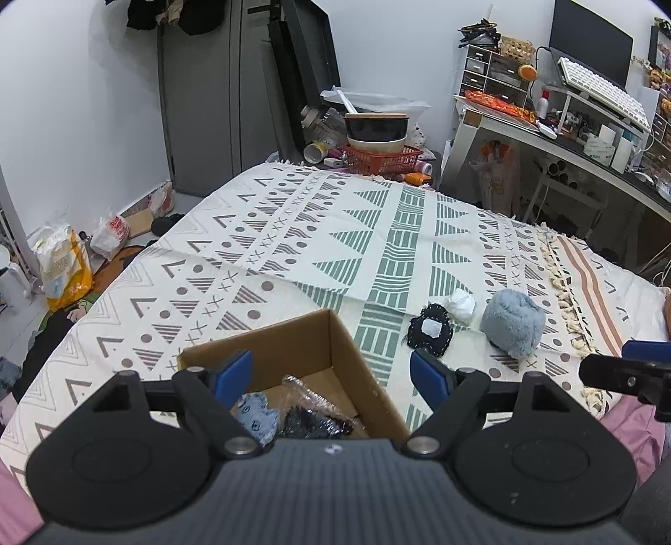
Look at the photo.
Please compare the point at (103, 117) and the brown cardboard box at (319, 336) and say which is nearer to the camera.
the brown cardboard box at (319, 336)
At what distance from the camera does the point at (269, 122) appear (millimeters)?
1196 millimeters
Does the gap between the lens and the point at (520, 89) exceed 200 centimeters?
no
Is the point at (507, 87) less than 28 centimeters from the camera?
no
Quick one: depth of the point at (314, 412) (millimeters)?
263 millimeters
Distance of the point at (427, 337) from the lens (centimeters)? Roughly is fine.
36 centimeters
